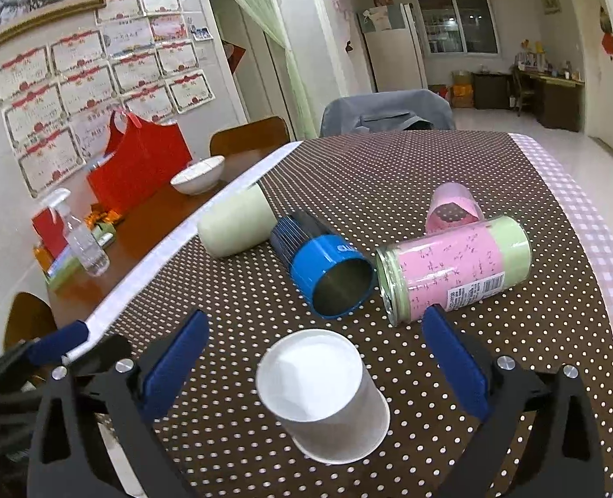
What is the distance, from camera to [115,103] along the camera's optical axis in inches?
31.29

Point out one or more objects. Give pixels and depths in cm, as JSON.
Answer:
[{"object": "pale green cup", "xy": [236, 225], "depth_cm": 33.9}, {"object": "pink cup", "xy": [452, 208], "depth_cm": 23.7}, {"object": "white paper cup", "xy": [324, 397], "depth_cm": 10.5}, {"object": "pink-and-green can", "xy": [452, 264], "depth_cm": 17.6}, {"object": "blue cup", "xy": [324, 269], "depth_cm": 20.9}]

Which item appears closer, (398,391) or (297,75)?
(398,391)

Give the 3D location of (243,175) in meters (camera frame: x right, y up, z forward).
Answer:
(-0.161, 0.183, 0.647)

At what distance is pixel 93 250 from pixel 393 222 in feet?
1.98

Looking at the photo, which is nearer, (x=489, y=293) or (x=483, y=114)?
(x=489, y=293)

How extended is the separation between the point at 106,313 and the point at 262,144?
2.915 feet

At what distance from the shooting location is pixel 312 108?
2.18 m

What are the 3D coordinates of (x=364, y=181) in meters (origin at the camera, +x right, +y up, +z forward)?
(0.101, 0.118, 0.450)

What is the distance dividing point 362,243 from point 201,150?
1264 millimetres

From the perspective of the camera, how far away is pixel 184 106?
44.41 inches

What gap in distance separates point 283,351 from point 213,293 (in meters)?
0.21

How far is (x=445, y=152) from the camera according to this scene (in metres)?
0.47

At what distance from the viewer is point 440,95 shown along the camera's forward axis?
3487 mm

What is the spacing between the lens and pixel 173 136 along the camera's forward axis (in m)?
0.89

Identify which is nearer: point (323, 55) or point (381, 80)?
point (323, 55)

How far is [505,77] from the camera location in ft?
8.65

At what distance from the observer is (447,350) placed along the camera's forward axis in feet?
0.28
